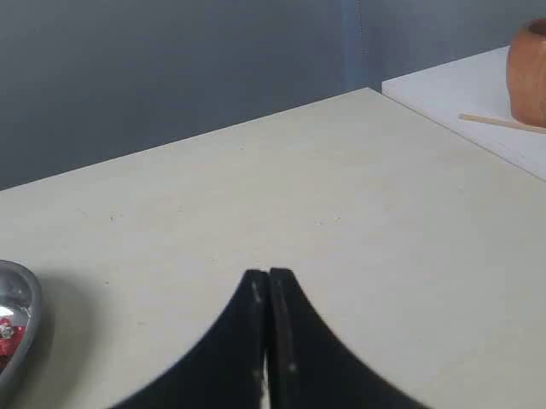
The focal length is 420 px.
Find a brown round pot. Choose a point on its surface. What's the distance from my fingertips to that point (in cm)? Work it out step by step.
Where the fingertips would meet: at (269, 298), depth ≈ 12.0 cm
Brown round pot: at (529, 72), depth ≈ 48.9 cm
Ahead = object depth - fingertip depth = 48.9 - 12.0 = 36.9 cm
Right of the fingertips ≈ 29.7 cm
Down from the fingertips ≈ -16.5 cm
Distance = √(ahead² + right² + down²) = √(36.9² + 29.7² + (-16.5)²) = 50.2 cm
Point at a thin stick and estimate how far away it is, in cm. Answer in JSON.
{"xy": [499, 123], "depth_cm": 52.5}
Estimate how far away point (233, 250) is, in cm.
41.8
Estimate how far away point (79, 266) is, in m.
0.444
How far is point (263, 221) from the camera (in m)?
0.449
